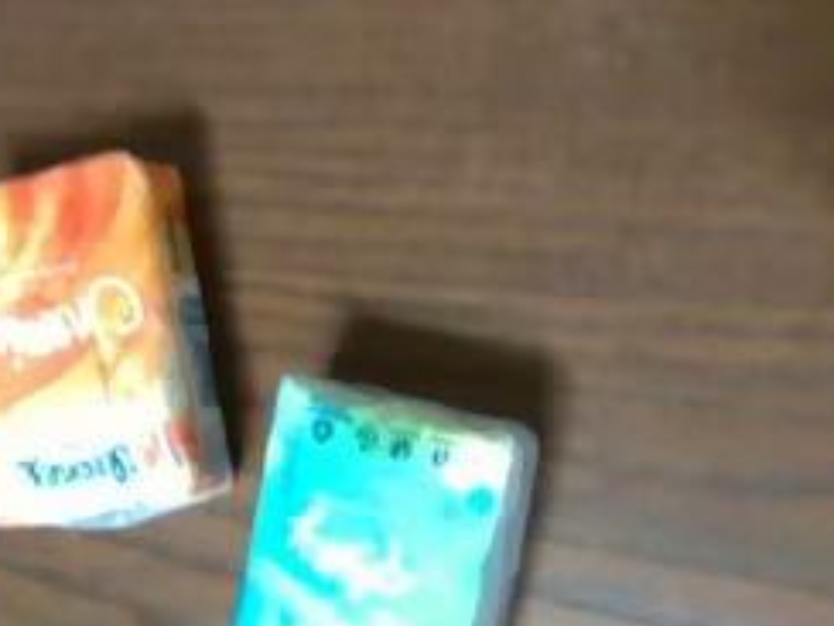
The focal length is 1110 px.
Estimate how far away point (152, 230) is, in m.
0.231
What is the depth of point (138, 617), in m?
0.266
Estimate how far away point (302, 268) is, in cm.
25.0
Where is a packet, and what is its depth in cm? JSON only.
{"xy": [56, 248], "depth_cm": 22.9}
